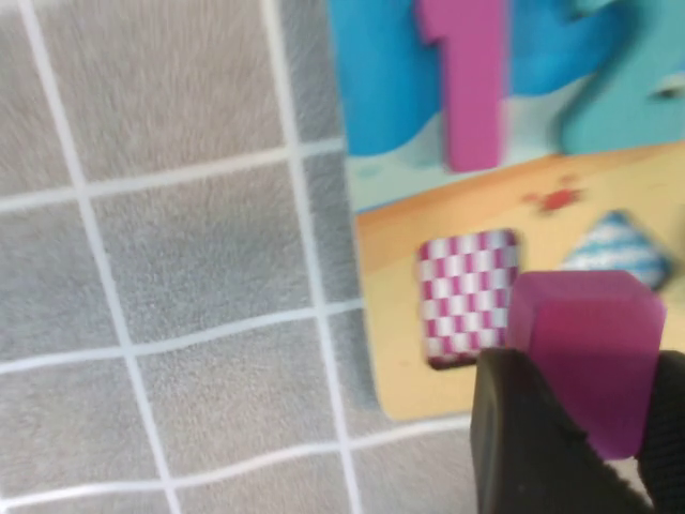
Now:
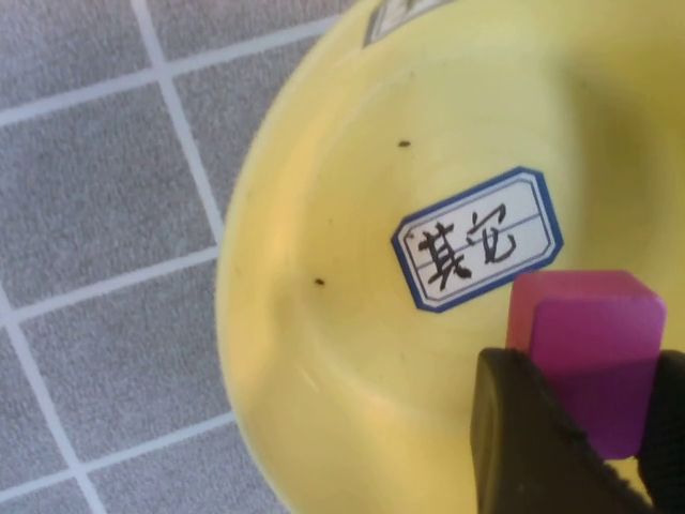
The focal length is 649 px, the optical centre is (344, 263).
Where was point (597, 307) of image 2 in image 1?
moved
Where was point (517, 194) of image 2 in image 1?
out of view
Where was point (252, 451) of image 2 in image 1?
out of view
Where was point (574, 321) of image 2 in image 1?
moved
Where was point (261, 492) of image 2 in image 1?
out of view
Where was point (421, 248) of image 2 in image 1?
out of view
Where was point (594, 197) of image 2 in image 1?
out of view
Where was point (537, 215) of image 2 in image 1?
out of view
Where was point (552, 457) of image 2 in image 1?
on the gripper
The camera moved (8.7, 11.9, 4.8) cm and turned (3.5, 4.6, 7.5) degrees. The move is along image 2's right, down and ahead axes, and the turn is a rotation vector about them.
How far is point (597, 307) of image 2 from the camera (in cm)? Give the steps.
In image 1: it moved, so can't triangulate
Depth: about 10.7 cm
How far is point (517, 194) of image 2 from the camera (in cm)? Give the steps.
In image 1: out of view, so can't triangulate
Depth: about 14.9 cm
